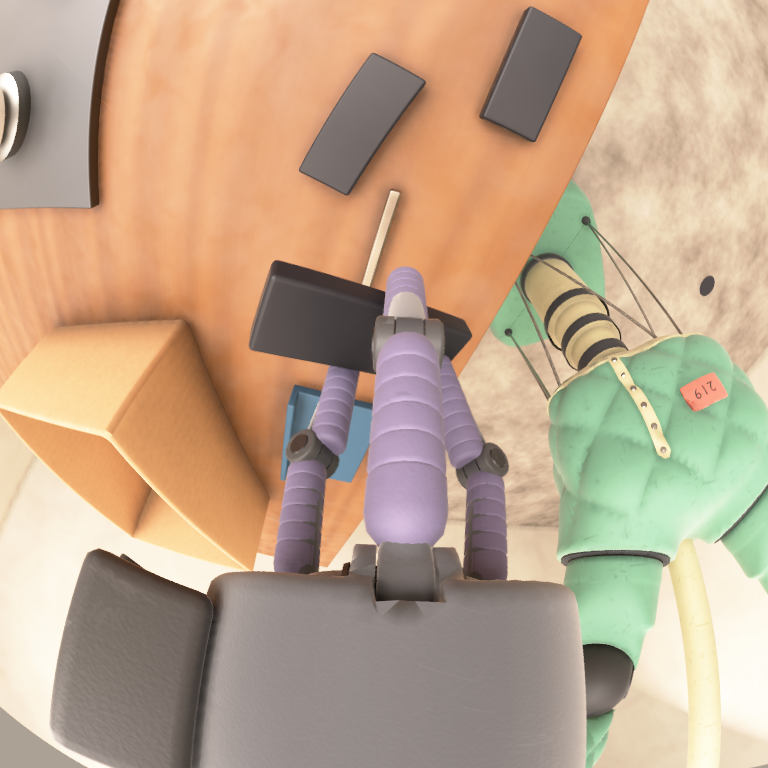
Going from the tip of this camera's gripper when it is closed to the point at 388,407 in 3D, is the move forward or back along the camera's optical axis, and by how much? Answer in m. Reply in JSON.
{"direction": "back", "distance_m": 0.072}

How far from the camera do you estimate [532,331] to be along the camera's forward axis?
100.3 centimetres

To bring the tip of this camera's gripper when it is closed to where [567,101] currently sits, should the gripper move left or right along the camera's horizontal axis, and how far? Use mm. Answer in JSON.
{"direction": "right", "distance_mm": 104}

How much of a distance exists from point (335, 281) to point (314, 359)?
3.3cm

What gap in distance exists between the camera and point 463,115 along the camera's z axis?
0.142 metres

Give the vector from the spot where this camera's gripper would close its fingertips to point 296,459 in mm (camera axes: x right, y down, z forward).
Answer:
(-36, 36, -24)

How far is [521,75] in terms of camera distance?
0.111 m

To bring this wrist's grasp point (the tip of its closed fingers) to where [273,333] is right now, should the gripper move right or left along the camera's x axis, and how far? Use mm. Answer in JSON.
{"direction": "left", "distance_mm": 46}

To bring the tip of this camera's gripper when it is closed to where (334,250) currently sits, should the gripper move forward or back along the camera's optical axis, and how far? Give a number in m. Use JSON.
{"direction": "forward", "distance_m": 0.079}

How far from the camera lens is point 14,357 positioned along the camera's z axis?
0.296m

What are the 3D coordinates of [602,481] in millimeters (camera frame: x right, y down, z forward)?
(254, 113, 311)

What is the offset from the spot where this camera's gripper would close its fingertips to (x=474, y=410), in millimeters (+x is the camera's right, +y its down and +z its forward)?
(442, 142, 1452)

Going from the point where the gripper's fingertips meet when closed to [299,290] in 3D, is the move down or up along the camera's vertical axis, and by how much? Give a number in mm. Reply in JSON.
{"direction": "up", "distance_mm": 19}

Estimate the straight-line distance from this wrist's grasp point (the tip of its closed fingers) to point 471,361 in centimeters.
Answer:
129.1

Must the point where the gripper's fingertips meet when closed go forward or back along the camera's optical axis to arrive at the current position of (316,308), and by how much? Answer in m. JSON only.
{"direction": "back", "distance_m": 0.023}

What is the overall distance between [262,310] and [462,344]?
81 mm

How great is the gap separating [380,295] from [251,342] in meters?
0.050

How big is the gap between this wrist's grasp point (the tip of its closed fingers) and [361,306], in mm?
29

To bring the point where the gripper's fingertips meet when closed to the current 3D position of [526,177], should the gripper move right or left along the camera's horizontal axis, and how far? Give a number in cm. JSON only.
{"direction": "right", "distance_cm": 8.3}

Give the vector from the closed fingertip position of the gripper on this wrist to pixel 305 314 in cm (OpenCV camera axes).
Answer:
(-3.3, -1.3, -2.2)
